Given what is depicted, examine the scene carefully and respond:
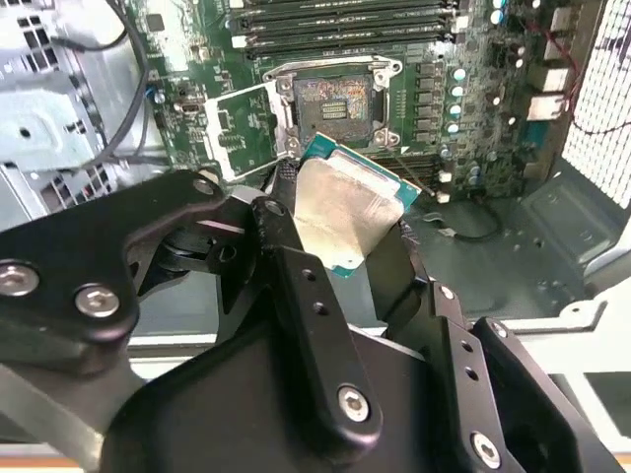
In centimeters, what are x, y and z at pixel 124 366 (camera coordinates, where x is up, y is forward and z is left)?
(-2.1, 6.2, 3.0)

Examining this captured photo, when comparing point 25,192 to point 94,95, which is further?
point 94,95

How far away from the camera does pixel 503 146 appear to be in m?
0.319

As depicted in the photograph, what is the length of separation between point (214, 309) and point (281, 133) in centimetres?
14.3

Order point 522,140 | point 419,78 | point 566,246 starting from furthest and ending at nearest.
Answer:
point 522,140, point 419,78, point 566,246

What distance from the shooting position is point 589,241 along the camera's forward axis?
230mm

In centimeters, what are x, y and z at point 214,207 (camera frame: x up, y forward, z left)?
(0.7, 10.1, 2.6)

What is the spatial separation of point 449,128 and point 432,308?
231mm

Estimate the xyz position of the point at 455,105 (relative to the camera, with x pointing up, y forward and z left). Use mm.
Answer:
(97, 294, -107)

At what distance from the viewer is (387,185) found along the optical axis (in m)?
0.141

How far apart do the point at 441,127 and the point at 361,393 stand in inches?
11.27

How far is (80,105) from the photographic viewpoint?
0.234 meters

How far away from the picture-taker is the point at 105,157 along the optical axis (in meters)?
0.260

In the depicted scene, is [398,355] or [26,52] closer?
[398,355]

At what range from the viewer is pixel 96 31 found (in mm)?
287

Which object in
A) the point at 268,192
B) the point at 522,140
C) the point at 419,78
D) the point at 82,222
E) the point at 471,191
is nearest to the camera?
the point at 82,222

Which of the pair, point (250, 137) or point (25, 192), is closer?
point (25, 192)

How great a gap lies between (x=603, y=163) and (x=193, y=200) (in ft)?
0.837

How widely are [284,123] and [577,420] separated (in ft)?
0.864

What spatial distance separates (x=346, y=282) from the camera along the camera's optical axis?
279 millimetres

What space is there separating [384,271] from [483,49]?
219 mm

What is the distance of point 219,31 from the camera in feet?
0.897

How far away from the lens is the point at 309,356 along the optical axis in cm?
6.6
